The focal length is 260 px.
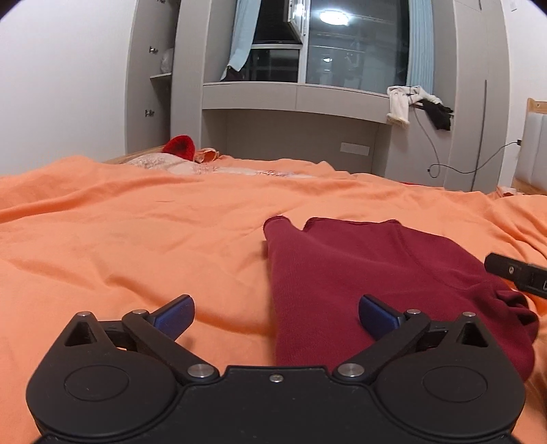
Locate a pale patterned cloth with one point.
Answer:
[164, 164]

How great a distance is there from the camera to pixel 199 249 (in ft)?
0.946

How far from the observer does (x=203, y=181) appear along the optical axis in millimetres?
496

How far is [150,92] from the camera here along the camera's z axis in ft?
5.390

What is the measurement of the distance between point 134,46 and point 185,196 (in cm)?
183.3

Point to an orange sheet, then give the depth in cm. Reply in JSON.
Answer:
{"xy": [136, 239], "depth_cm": 28.6}

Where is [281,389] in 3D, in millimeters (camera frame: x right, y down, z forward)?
(0, 37, 55)

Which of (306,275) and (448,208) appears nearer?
(306,275)

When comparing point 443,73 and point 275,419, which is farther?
point 443,73

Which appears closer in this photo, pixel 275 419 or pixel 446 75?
pixel 275 419

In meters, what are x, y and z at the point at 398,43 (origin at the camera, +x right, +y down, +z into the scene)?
(1.177, -1.913, 1.787)

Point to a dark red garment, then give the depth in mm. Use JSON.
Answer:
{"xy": [359, 266], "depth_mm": 189}

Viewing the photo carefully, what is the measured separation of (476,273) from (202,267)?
0.925 feet

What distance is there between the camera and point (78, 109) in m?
1.070

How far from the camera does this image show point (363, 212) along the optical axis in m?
0.417

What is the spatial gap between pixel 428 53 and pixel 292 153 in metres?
1.549

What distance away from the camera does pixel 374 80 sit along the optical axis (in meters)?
2.003

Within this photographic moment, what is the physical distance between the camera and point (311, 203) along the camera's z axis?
443 millimetres

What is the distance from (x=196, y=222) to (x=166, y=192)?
5.09 inches

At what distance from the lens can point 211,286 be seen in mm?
220
